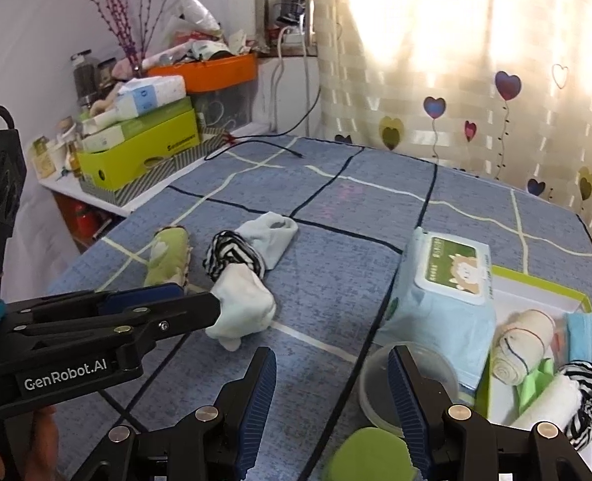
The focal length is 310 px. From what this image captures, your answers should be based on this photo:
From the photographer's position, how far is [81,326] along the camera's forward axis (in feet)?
0.321

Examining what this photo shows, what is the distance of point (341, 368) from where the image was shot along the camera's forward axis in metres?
0.247

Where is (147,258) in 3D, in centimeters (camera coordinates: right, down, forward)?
(-20.4, 2.0, 38.4)

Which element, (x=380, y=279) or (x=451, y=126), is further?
(x=451, y=126)

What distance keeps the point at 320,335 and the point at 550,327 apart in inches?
8.96

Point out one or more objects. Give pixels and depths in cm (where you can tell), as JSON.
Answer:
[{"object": "clear round container", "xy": [380, 392]}, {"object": "green-edged tray", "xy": [579, 299], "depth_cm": 24.7}]

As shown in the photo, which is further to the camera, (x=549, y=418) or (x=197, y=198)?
(x=197, y=198)

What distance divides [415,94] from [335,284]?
452mm

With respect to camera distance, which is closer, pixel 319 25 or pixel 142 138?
pixel 319 25

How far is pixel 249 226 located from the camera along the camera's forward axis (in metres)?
0.345

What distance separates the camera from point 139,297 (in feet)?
0.560

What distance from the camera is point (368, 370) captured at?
18.7cm

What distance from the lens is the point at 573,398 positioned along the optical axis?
0.466 feet

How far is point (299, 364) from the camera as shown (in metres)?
0.253

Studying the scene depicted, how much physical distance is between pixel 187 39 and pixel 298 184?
553mm

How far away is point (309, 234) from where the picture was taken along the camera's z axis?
39.6 cm

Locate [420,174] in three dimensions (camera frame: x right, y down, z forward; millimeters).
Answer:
(231, -130, 533)

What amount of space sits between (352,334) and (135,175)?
557 millimetres
